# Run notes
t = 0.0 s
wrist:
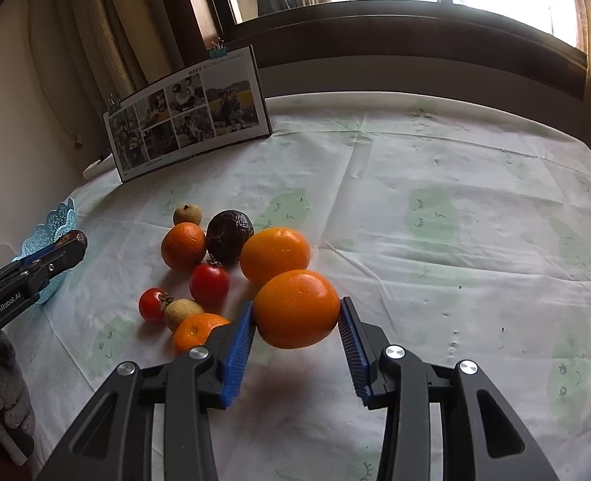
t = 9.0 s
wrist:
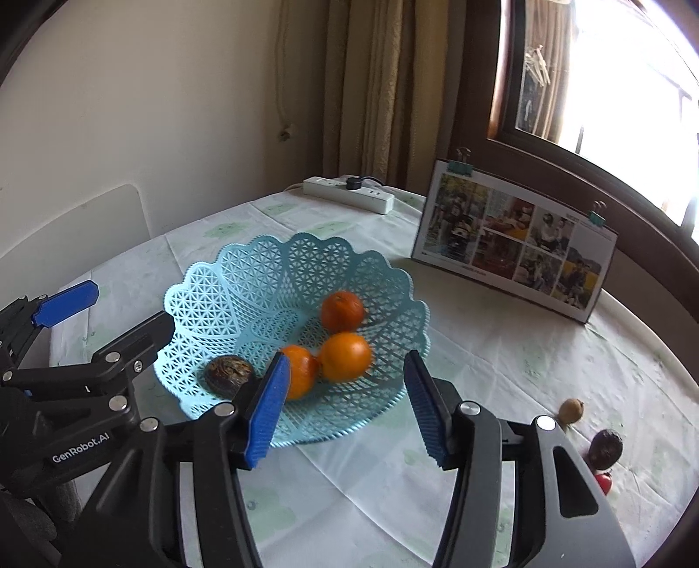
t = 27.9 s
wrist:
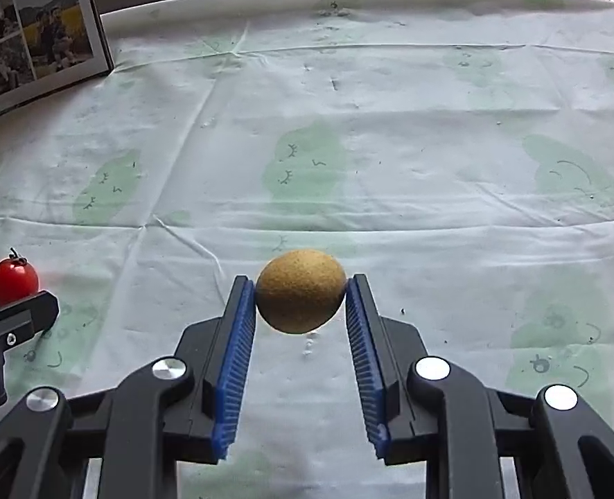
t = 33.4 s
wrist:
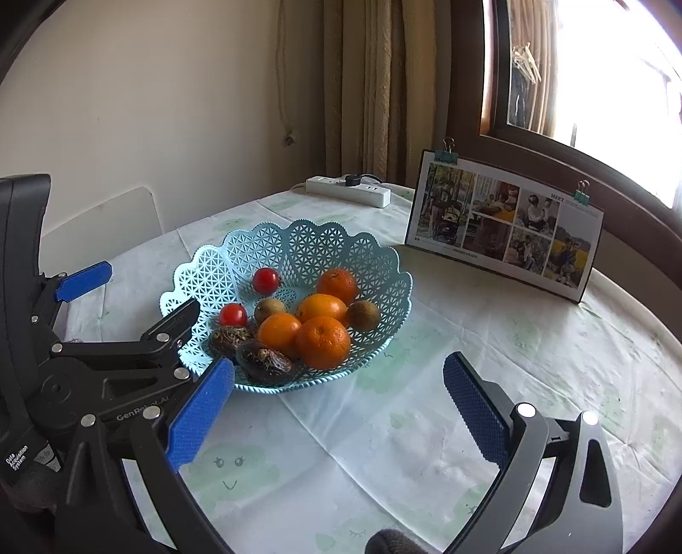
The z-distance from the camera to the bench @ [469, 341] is 225 millimetres.
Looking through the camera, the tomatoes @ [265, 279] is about 262 millimetres away.
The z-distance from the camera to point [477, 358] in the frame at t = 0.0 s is 99 millimetres.
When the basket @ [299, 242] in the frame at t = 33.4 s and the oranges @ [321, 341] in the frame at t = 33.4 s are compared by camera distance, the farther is the basket.
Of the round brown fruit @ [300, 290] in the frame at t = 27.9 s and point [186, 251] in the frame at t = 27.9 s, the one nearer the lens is the round brown fruit @ [300, 290] in the frame at t = 27.9 s.
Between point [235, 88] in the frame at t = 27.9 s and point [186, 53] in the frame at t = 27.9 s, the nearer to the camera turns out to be point [235, 88] in the frame at t = 27.9 s.
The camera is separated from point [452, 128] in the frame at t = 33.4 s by 657 millimetres.
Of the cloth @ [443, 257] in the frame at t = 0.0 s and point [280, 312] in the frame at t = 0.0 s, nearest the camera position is point [280, 312] in the frame at t = 0.0 s.
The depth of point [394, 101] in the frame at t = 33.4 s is 621 millimetres.
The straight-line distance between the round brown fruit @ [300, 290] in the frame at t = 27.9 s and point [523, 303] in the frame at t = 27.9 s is 102 millimetres.
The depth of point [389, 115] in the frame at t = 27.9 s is 250 millimetres.
